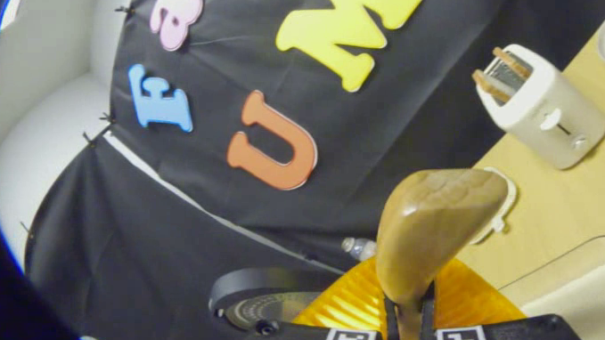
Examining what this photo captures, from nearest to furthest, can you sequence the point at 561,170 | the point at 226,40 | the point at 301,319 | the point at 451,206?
1. the point at 451,206
2. the point at 301,319
3. the point at 561,170
4. the point at 226,40

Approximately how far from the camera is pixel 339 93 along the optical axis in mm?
755

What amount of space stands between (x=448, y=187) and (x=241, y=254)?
103.2 cm

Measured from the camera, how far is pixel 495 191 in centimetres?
6.6

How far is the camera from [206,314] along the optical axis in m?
1.129

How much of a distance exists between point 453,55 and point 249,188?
0.810 metres

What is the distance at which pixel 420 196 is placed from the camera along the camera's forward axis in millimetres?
75

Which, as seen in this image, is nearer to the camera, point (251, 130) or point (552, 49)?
point (552, 49)

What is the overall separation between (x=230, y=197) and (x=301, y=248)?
0.352 m

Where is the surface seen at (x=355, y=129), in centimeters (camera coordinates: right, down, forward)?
(14.9, -12.9, 78.5)

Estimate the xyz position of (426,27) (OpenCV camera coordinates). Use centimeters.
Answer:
(27.5, -39.0, 55.5)

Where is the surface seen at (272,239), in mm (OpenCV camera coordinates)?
(-135, 311, 1108)

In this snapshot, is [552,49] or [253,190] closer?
[552,49]

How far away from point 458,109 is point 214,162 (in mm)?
805

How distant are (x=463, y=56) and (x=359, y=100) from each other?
307mm

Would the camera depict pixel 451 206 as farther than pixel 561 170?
No

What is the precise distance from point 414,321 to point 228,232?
980 mm

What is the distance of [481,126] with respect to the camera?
62.4 cm

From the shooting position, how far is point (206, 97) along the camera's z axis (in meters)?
0.914

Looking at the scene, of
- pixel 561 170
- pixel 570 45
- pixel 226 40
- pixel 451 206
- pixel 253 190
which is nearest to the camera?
pixel 451 206

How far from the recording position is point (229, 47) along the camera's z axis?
80.8 cm

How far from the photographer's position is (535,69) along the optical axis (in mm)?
281

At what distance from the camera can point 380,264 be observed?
0.311 ft
